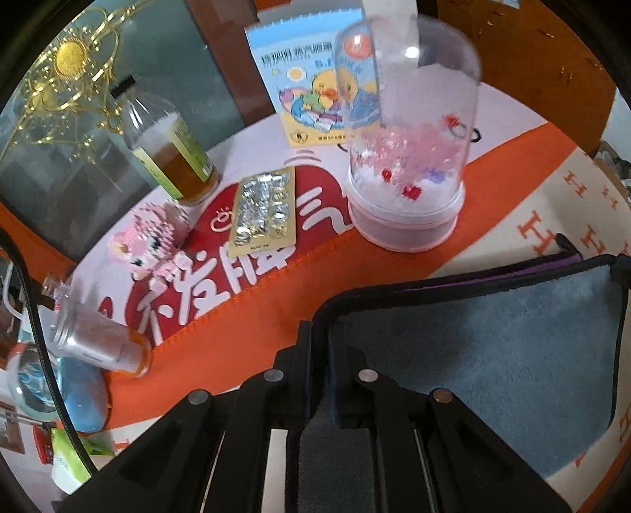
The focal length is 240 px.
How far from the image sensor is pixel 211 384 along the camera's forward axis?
178 mm

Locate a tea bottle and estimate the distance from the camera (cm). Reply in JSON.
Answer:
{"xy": [166, 154], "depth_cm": 21.3}

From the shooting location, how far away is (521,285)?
0.142 m

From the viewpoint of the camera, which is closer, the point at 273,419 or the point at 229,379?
the point at 273,419

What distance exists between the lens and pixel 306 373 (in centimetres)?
8.3

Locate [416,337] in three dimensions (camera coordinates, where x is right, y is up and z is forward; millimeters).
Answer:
(68, -46, 147)

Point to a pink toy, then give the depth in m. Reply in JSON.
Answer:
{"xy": [145, 245], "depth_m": 0.198}

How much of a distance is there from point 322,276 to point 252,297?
6.4 centimetres

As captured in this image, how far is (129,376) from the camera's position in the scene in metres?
0.196

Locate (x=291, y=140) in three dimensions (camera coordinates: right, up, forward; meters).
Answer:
(-0.029, 0.164, 0.284)

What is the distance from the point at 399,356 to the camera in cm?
14.3

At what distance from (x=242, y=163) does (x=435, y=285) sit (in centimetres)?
28.8

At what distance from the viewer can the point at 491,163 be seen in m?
0.214

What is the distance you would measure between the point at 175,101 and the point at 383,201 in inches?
15.95

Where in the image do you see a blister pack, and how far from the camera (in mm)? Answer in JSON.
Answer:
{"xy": [264, 213], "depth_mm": 242}

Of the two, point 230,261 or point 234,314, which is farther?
point 230,261

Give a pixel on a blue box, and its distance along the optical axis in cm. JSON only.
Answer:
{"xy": [303, 91], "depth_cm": 21.5}

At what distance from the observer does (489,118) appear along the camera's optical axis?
255 mm

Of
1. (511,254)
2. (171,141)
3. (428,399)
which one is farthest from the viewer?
(171,141)

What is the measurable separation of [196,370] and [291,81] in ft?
0.996

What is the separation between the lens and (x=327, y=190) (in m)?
0.245

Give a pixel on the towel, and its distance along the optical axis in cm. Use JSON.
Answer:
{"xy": [485, 355], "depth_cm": 12.9}
